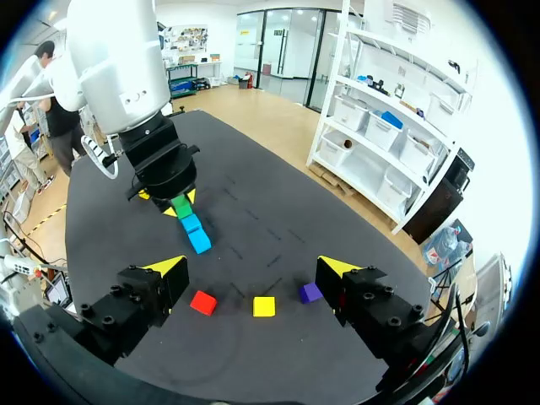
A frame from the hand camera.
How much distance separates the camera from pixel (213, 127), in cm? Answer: Approximately 64.6 centimetres.
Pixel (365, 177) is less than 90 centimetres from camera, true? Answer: Nope.
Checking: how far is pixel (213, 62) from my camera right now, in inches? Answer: Approximately 116.1 inches.
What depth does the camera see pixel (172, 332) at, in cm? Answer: Approximately 20.1 centimetres.
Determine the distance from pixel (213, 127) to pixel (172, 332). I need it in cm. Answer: Approximately 66.1 centimetres.
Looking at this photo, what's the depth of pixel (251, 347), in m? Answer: Approximately 0.204 metres.
